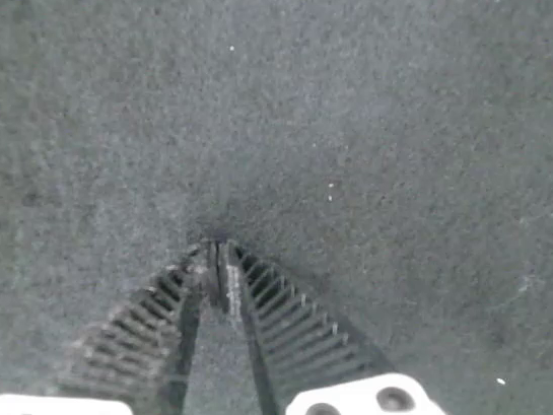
Please report the distance between the lens and point (430,12).
(1) 24.3 cm
(2) 10.9 cm
(3) 16.3 cm
Answer:
(2)
how far away is point (521,13) from the camera in this shot
(1) 7.2 cm
(2) 26.7 cm
(3) 17.3 cm
(4) 11.2 cm
Answer:
(4)
Which is further off, point (192,161) or point (521,324)?
(1) point (192,161)
(2) point (521,324)
Answer:
(2)
Please compute the straight-line distance between point (466,75) and point (192,161).
(1) 3.8 cm
(2) 13.2 cm
(3) 24.7 cm
(4) 7.0 cm
Answer:
(4)
